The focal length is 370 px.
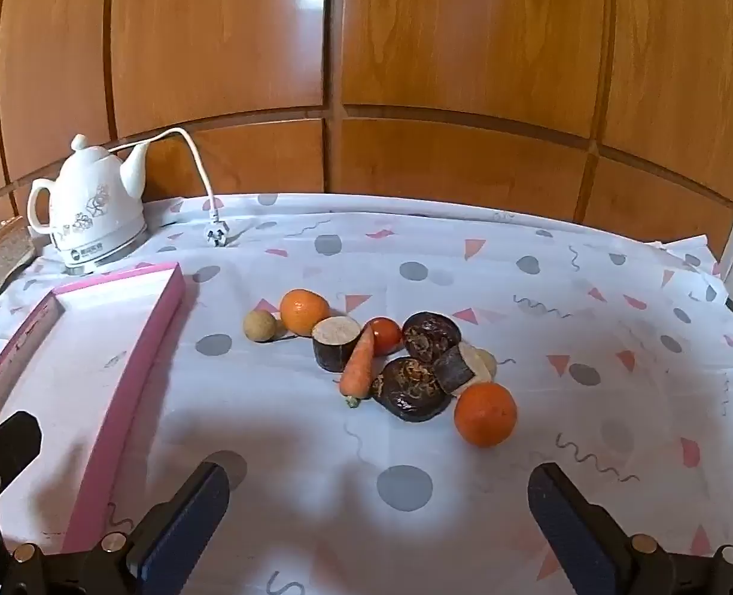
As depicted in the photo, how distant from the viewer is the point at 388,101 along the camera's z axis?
1.489 feet

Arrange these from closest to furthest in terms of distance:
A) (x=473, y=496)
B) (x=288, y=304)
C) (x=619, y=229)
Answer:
(x=473, y=496) < (x=288, y=304) < (x=619, y=229)

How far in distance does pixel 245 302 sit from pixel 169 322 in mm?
74

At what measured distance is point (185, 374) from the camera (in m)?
0.24

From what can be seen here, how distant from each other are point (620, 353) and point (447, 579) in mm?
271

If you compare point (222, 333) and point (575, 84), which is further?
point (575, 84)

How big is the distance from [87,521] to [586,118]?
2.200ft

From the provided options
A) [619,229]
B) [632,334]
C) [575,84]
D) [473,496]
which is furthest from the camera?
[619,229]

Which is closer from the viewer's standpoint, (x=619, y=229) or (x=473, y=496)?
(x=473, y=496)

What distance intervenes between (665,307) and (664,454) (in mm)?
273

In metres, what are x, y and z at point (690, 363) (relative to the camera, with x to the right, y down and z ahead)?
(0.346, 0.053, 0.275)

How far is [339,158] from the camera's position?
0.51m

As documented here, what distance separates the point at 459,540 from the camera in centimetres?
15.0

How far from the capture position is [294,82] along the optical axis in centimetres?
44.3

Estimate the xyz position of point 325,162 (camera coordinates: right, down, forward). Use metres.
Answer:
(-0.060, -0.198, 0.512)

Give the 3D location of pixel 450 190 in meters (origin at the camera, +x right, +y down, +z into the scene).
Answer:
(0.120, -0.159, 0.513)

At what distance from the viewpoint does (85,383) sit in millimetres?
230

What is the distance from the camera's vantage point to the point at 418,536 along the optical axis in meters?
0.15

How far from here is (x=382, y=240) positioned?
40.9 centimetres

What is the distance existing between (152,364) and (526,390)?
28.8 centimetres

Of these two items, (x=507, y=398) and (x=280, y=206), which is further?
(x=280, y=206)

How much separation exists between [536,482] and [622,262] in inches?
16.83

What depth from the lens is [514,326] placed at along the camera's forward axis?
0.32m
